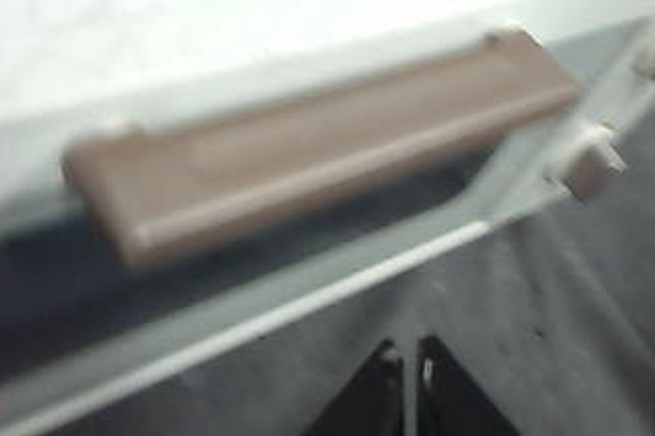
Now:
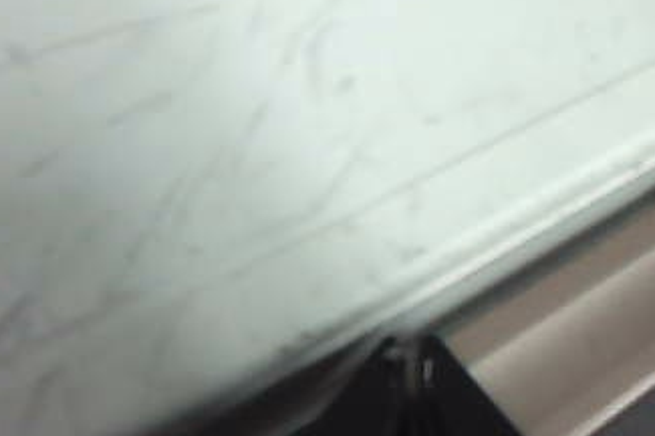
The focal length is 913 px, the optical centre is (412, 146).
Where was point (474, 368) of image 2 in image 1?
[353, 109]
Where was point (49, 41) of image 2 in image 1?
out of view
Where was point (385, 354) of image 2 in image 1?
on the gripper
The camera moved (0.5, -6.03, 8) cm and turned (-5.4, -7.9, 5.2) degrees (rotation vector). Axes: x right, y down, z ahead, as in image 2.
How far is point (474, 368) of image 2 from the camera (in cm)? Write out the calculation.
In image 1: (353, 109)
Lens distortion: small
Without the rotation = (353, 109) rotated by (5.4, 7.9, -5.2) degrees = (472, 22)
Shift in y = 22 - 368 = -346 px
Pixels from centre = 22 - 146 = -124 px
Depth = (focal length * move down - pixels from centre * move ahead) / shift = (913 * (-6.03) - (-124) * 8) / (-346) = (-5505.39 - (-992)) / (-346) = -4513.39 / (-346) = 13.0 cm
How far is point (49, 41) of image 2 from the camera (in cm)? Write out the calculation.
In image 1: out of view, so can't triangulate
Depth: about 12.7 cm
